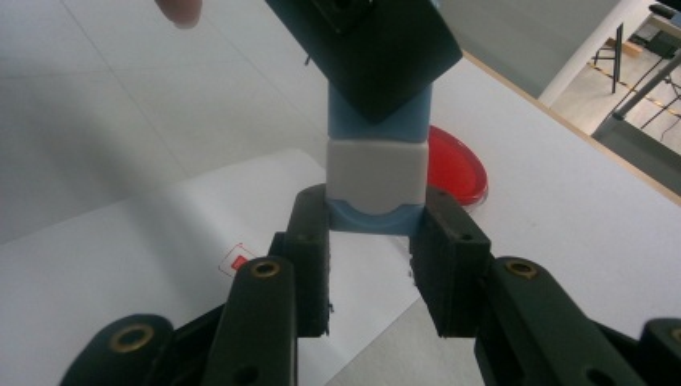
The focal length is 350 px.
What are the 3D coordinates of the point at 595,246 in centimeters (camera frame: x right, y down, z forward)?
(18.0, 3.8, 24.4)

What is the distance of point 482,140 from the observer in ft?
0.975

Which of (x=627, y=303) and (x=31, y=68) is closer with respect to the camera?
(x=31, y=68)

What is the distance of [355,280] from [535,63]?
1.653m

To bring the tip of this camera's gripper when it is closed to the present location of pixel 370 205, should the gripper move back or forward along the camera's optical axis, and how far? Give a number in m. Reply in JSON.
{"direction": "back", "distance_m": 0.025}

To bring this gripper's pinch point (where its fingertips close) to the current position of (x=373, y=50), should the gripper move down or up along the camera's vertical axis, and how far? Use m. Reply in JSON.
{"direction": "up", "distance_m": 0.036}

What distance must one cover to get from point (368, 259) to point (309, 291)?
0.100m

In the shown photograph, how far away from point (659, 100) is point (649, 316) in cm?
335.9

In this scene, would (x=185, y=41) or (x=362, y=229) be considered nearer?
(x=362, y=229)

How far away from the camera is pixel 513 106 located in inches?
14.69

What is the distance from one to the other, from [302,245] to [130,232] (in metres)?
0.101

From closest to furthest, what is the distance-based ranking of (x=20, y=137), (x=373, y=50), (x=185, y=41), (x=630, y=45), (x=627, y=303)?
(x=373, y=50)
(x=20, y=137)
(x=627, y=303)
(x=185, y=41)
(x=630, y=45)

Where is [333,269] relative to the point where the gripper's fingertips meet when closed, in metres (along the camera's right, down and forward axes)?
(-0.012, 0.028, 0.047)

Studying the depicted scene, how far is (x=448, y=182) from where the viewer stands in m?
0.215

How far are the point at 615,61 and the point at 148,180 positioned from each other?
12.780ft

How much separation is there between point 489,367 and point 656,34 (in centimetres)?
451.9

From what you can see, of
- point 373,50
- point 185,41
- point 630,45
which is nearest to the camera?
point 373,50

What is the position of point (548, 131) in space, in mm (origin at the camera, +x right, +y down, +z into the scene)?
(215, -63, 358)

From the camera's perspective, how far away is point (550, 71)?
57.10 inches

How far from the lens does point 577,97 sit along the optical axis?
256.3 cm

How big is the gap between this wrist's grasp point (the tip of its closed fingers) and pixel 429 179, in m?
0.109

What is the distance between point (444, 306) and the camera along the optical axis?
7.7cm

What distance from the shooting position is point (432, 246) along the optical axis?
0.083 m

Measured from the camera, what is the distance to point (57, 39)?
204 mm

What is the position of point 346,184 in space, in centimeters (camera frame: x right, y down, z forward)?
(0.2, -0.2, 8.6)

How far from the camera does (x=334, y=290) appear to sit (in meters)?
0.152

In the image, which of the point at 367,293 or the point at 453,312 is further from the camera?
the point at 367,293
